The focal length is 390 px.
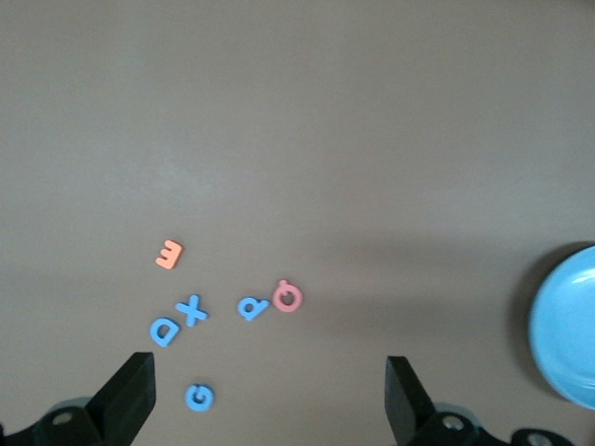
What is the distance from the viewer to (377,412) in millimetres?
476

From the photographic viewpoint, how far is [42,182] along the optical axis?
1.536 feet

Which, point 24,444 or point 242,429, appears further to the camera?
point 242,429

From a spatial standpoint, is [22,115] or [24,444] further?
[22,115]

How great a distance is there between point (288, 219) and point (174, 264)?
14.6cm

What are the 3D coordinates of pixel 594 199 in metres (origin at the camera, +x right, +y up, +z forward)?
(0.359, 0.029, 0.473)

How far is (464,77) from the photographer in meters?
0.470

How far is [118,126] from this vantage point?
1.535 ft

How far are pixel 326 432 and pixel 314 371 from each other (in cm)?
7.7

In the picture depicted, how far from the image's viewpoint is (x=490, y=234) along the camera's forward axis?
47.3 cm

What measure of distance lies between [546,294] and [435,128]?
0.237m

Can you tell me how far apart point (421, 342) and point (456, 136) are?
0.826ft

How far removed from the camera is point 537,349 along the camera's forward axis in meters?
0.453

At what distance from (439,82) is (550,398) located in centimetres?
40.8

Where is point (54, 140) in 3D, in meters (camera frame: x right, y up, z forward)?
(-0.293, 0.099, 0.468)

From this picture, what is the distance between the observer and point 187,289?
472 millimetres

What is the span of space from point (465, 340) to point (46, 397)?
51.7 centimetres

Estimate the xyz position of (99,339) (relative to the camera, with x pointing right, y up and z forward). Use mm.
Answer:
(-240, -141, 472)

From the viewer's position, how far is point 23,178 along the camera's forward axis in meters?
0.468

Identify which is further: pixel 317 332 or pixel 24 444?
pixel 317 332

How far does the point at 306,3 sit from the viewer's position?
0.467 m
